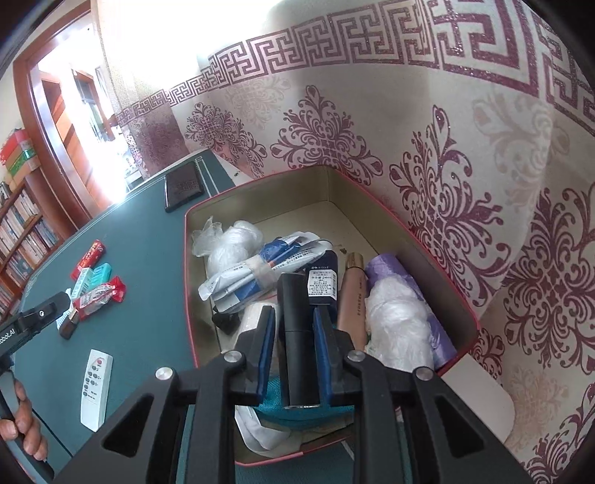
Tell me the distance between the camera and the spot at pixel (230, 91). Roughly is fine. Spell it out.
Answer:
two hundred fifteen millimetres
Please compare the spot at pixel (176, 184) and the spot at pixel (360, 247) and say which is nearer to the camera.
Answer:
the spot at pixel (360, 247)
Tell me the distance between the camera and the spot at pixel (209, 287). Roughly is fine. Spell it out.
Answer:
one hundred fifty-six millimetres
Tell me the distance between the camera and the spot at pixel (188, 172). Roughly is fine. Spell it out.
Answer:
four hundred seventeen millimetres
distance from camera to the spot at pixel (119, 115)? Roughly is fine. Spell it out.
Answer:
four hundred thirty-six millimetres
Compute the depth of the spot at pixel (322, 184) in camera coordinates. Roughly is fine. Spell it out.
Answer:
two hundred seventy-two millimetres
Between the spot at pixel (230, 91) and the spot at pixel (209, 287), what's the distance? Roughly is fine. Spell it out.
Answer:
two hundred twenty-eight millimetres
